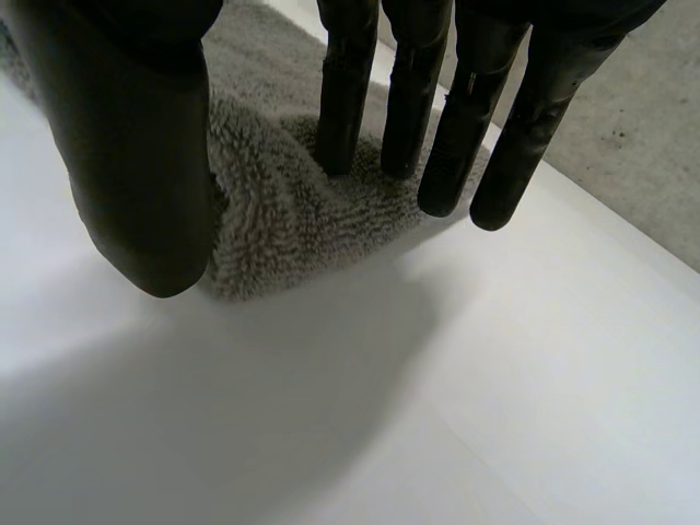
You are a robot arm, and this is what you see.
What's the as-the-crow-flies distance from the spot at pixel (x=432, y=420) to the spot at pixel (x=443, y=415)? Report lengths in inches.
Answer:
Roughly 0.2 in.
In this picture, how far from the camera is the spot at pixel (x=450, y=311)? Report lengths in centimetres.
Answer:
Roughly 17.6 cm from the viewpoint.
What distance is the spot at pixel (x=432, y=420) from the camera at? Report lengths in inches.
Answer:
Maybe 5.2 in.
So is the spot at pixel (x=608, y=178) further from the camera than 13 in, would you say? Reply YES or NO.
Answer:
YES
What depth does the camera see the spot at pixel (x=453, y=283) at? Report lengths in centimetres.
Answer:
18.8 cm from the camera.
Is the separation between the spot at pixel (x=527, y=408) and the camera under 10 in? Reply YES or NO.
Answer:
YES
